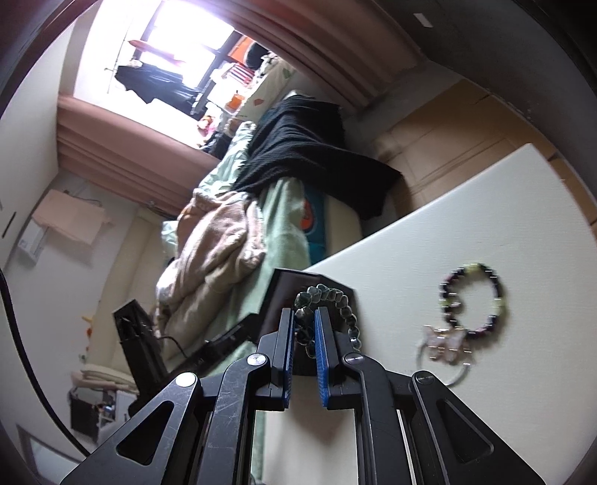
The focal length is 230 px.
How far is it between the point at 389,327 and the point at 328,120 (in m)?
1.032

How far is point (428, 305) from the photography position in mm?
190

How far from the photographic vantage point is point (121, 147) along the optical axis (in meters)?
1.347

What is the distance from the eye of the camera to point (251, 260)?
0.504 m

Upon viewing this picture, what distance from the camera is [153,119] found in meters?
1.440

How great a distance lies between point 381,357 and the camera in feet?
0.680

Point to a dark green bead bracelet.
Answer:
[335, 298]

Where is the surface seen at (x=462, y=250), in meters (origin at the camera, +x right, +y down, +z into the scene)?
(0.150, -0.006, 0.178)

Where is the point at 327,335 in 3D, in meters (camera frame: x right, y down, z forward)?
(0.010, 0.032, 0.090)

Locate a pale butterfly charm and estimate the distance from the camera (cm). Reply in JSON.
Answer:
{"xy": [446, 343], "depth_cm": 16.1}

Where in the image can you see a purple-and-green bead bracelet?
[474,298]

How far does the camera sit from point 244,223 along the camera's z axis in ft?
1.908

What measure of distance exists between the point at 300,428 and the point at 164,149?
78.61 inches

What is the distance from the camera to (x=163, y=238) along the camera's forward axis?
116.2 cm

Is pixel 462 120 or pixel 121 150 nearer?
pixel 462 120

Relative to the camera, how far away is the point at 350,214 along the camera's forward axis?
2.570ft

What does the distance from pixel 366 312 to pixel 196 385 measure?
215 millimetres

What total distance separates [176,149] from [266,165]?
1381 mm

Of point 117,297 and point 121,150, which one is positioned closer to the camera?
point 121,150
